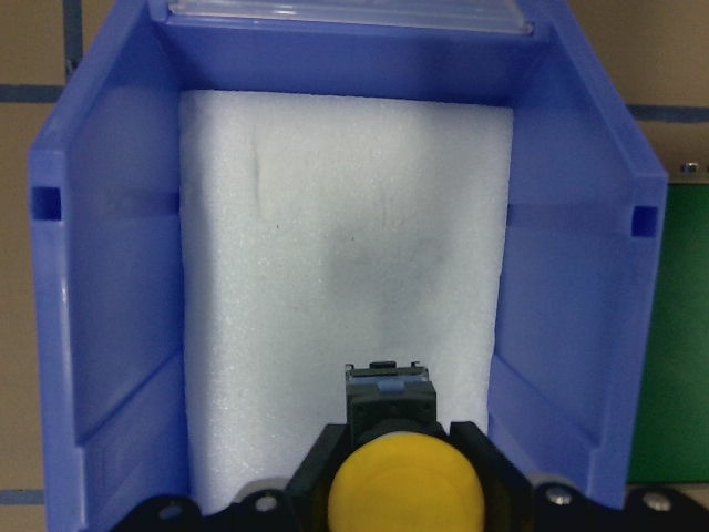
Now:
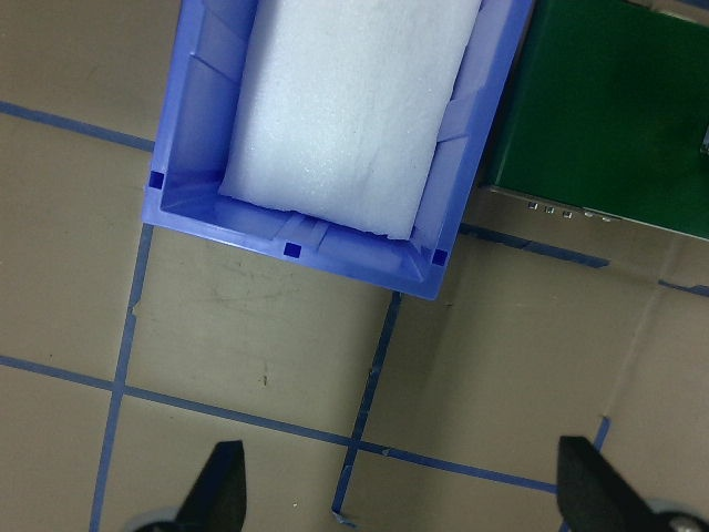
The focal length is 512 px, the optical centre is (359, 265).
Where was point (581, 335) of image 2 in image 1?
out of view
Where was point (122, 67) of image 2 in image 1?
[10, 408]
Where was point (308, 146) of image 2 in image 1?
hidden
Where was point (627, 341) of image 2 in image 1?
out of view
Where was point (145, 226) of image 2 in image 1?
out of view
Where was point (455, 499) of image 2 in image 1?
out of view
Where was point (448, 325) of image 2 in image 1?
out of view
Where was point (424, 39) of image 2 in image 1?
[437, 284]
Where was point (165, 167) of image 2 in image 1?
out of view
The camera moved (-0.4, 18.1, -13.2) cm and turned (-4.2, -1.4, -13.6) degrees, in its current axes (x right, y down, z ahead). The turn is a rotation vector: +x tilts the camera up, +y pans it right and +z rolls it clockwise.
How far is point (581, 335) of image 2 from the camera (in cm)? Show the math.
In image 1: out of view, so can't triangulate
Depth: about 49.2 cm
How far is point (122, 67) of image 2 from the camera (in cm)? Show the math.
In image 1: (10, 408)
Lens distortion: small
With the camera's turn undone = (10, 408) rotated by (4.2, 1.4, 13.6) degrees = (13, 285)
Disparity in y = 285 - 67 = 218 px
Pixels from centre = 285 - 265 = 20 px
Depth = (focal length * move down - pixels from centre * move ahead) / disparity = (512 * 18.1 - 20 * (-13.2)) / 218 = (9267.2 - (-264)) / 218 = 9531.2 / 218 = 43.7 cm
